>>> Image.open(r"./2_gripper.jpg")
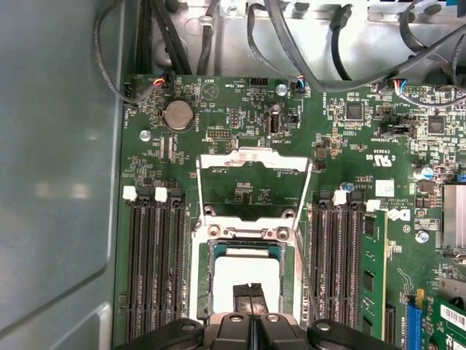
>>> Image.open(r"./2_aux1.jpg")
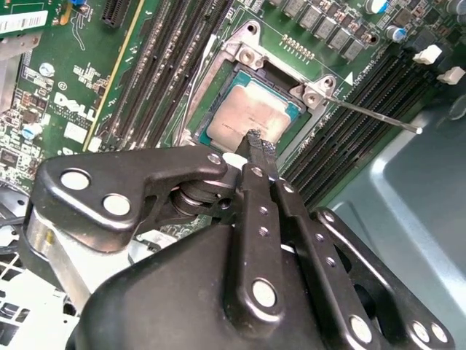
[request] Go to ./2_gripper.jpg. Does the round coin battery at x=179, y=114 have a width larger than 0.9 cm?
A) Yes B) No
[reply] A
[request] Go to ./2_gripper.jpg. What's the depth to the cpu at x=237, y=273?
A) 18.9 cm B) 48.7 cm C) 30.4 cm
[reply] A
